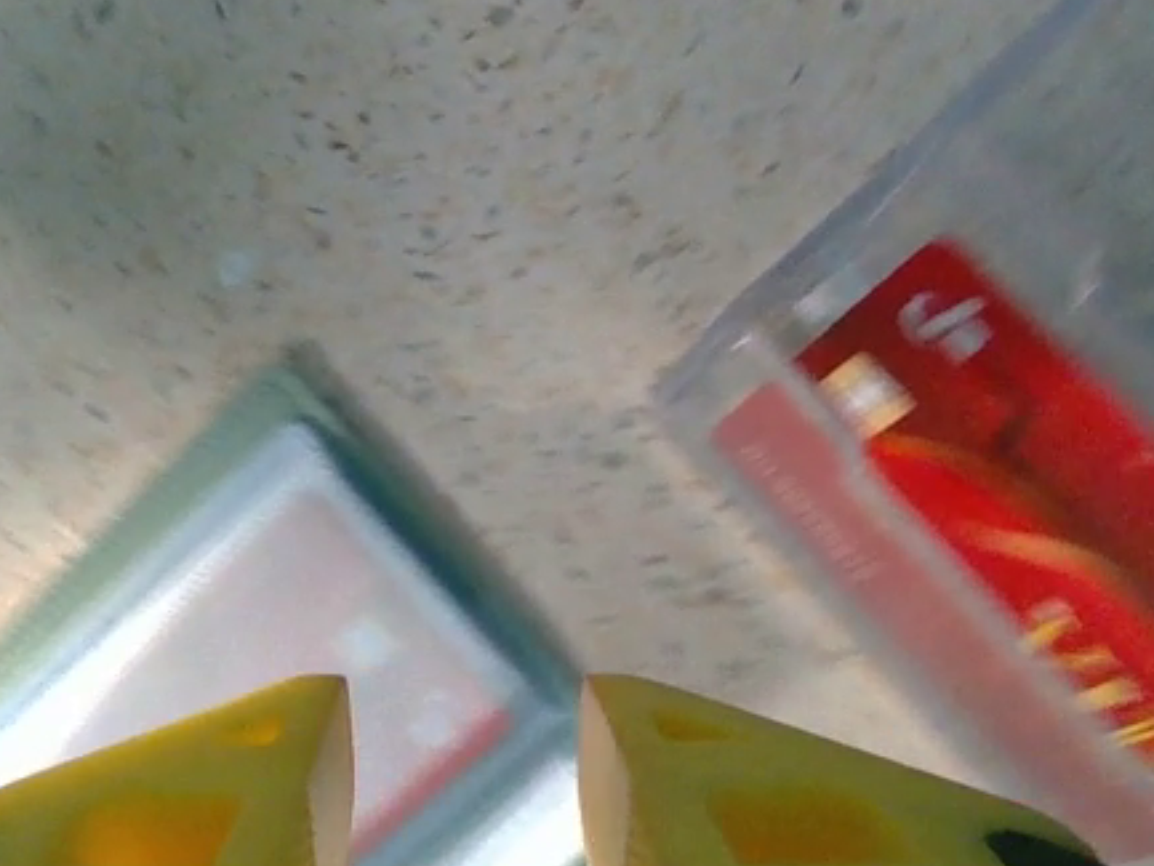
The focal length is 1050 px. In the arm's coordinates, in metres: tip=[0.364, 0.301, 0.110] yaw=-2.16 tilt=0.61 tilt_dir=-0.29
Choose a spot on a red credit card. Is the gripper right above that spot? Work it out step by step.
Red credit card: at (1128, 576)
Going straight down, the gripper lands at: (573, 596)
Error right in the picture ≈ 0.077 m
Error up in the picture ≈ 0.008 m
Picture right, in the arm's axes = (cos(yaw), sin(yaw)) = (cos(-2.16), sin(-2.16)) = (-0.556, -0.831)
Picture up, in the arm's axes = (-sin(yaw), cos(yaw)) = (0.831, -0.556)
Move = error right × picture right + error up × picture up = 0.077 × (-0.556, -0.831) + 0.008 × (0.831, -0.556) = (-0.036, -0.068) m
Goal = tip + move = (0.364, 0.301) + (-0.036, -0.068) = (0.328, 0.233) m
Distance to move = √((-0.036)² + (-0.068)²) = 0.077 m
Lined up (within 0.02 m)? 0.077 ≥ 0.02, so no
